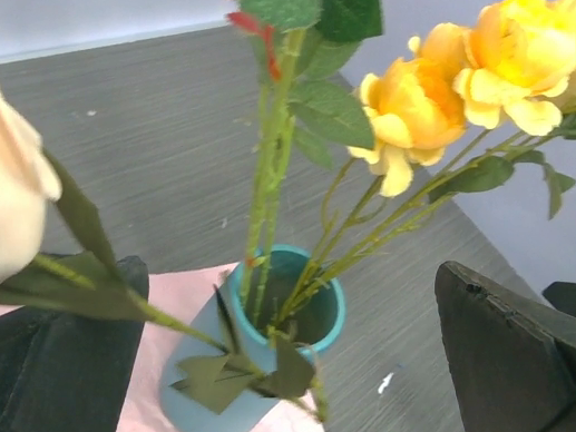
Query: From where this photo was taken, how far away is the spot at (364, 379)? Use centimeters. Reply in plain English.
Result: Its depth is about 50.2 centimetres.
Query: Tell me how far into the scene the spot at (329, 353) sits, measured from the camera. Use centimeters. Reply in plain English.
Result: Approximately 50.3 centimetres.
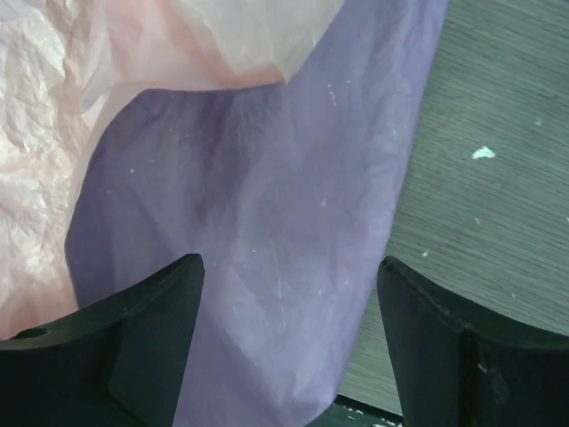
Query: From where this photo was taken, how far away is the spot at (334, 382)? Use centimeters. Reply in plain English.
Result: Its depth is about 21.9 centimetres.
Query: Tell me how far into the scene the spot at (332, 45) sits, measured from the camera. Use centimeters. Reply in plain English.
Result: Approximately 17.0 centimetres.
